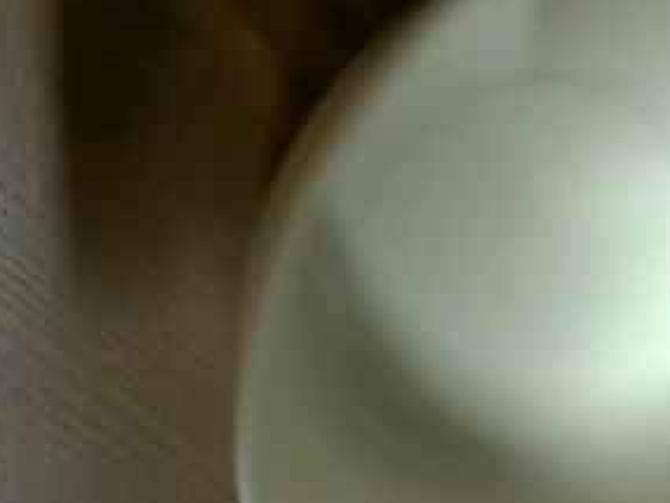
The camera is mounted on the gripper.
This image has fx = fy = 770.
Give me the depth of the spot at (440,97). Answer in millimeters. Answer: 173 millimeters.
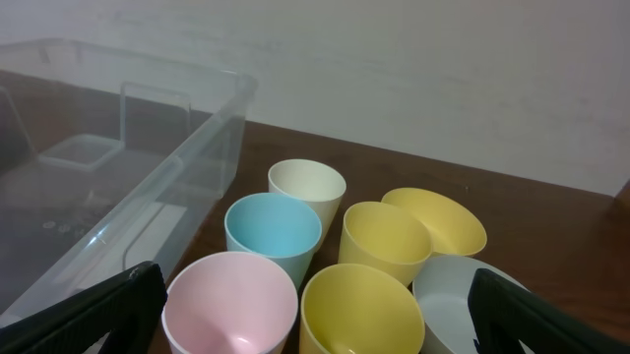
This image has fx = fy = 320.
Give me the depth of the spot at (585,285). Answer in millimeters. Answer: 375 millimeters.
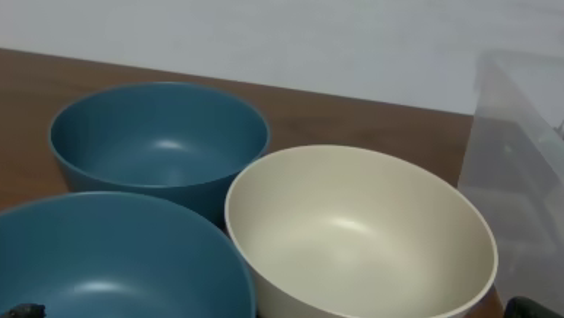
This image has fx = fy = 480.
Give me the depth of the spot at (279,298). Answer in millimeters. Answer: 250 millimeters.
